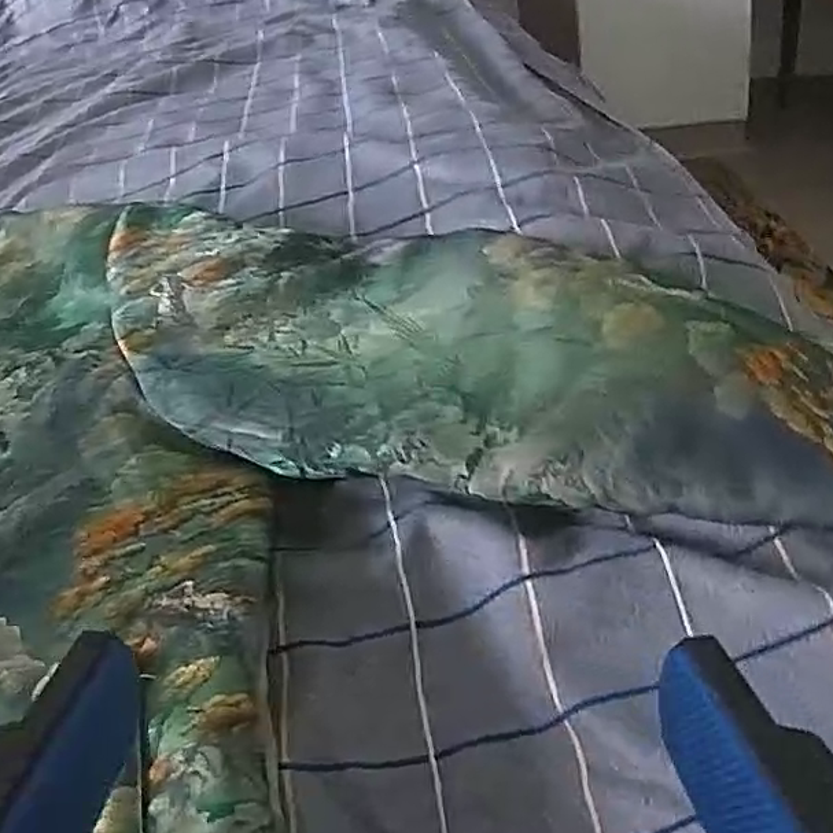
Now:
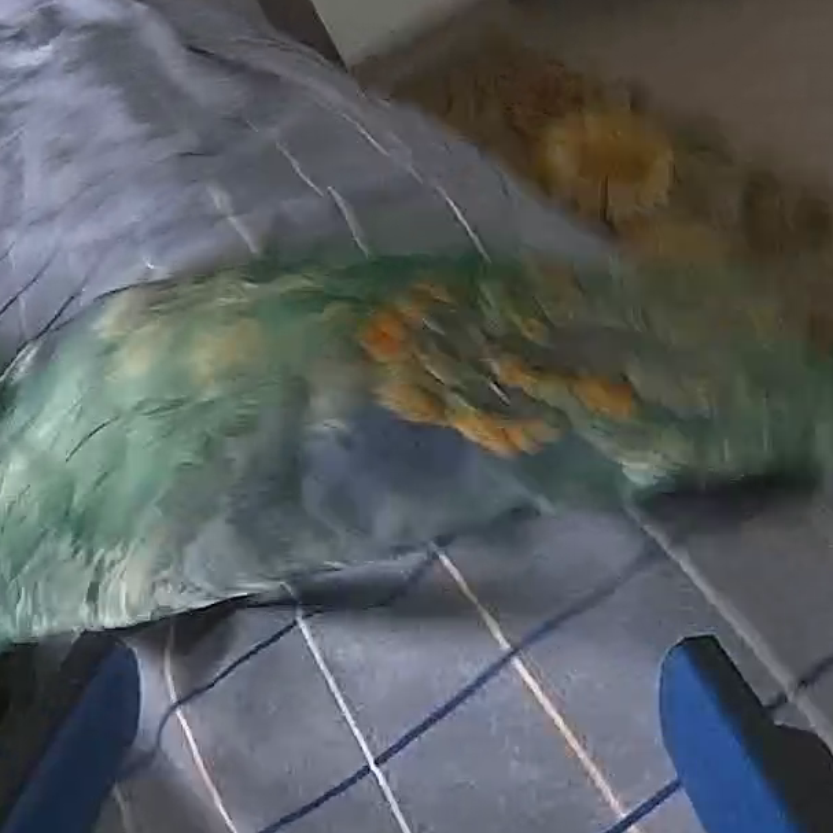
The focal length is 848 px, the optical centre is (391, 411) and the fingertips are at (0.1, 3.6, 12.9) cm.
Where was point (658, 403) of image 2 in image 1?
out of view
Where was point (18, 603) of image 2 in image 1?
[382, 441]
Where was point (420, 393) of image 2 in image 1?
[801, 414]
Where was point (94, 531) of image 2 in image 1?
[485, 410]
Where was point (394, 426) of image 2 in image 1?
[779, 429]
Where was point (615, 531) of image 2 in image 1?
out of view
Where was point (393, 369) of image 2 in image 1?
[773, 390]
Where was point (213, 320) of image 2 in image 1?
[608, 291]
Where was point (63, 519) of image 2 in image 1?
[447, 390]
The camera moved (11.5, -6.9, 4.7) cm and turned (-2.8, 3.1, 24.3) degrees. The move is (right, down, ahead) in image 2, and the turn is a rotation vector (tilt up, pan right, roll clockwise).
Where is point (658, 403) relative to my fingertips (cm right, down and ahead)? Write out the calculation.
In image 1: out of view, so can't triangulate
Depth ≈ 22.5 cm
Right of the camera ≈ 7.4 cm
Down from the camera ≈ -0.2 cm
From the fingertips = (right, down, depth) - fingertips = (7.4, -0.2, 22.5) - (0.1, 3.6, 12.9) = (7.3, -3.8, 9.6) cm
Between the fingers? no
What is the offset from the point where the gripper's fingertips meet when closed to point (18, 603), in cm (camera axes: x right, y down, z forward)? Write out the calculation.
In image 1: (382, 441)
Lens distortion: too large to triangulate
Depth ≈ 28.0 cm
Right of the camera ≈ -13.5 cm
Down from the camera ≈ 6.9 cm
From the fingertips = (right, down, depth) - fingertips = (-13.5, 6.9, 28.0) - (0.1, 3.6, 12.9) = (-13.6, 3.3, 15.1) cm
Between the fingers? no
